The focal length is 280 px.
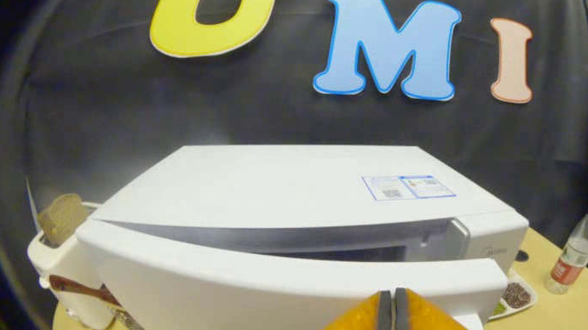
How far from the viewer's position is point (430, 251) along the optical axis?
0.735ft

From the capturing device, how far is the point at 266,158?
0.390m

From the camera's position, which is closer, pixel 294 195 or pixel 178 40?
pixel 294 195

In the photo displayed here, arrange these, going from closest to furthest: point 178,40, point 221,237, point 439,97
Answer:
point 221,237 → point 178,40 → point 439,97

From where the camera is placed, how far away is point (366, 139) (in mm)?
647

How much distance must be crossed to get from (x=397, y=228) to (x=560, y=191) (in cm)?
94.4

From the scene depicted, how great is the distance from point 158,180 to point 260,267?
22.0cm

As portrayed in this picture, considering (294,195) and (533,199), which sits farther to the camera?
(533,199)

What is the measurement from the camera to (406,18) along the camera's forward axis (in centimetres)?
56.5

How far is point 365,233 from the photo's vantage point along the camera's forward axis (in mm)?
213

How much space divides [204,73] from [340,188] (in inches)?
17.96

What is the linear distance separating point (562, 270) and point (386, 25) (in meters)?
0.756

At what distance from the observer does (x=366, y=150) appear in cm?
43.1

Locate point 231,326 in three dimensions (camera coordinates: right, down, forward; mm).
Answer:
(-55, 121, 155)

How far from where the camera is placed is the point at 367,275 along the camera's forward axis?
0.465ft

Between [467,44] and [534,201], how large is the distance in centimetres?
65.6

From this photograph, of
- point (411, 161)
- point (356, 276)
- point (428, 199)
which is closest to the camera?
point (356, 276)

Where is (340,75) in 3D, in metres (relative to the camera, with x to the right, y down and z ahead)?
(0.097, -0.239, 0.604)

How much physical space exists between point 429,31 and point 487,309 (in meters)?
0.723

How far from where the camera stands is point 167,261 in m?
0.158

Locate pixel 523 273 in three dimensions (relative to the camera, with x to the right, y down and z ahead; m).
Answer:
(0.461, 0.273, 0.379)

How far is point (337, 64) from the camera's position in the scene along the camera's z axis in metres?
0.597
